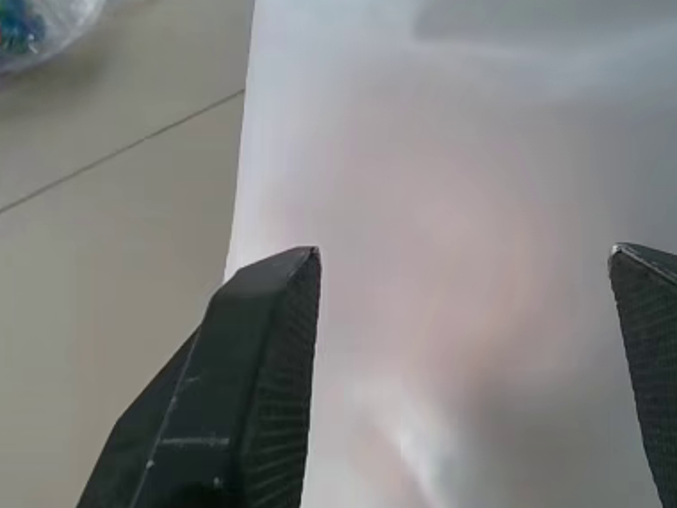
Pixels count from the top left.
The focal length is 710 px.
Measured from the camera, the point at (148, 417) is 6.6 centimetres away.
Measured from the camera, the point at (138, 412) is 6.7 centimetres away.
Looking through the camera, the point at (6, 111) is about 37.5 centimetres away.
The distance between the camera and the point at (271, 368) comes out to 7.1 centimetres.
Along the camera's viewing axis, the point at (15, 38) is 38.0 centimetres out.
